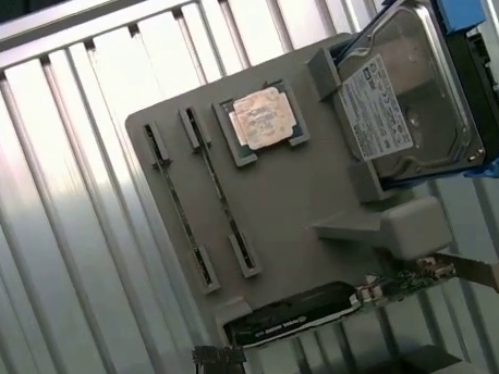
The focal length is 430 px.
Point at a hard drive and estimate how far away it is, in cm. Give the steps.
Location: (418, 99)
Opposite edges: (385, 10), (445, 173)
Span in the image = sqrt((445 - 385)^2 + (173 - 10)^2) = 174 px
True span: about 10.1 cm
Distance = focal length * true span / span in the image = 430 * 10.1 / 174 = 25.0 cm
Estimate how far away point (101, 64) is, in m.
0.363
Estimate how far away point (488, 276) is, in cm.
25.3
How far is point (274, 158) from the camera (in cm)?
35.8
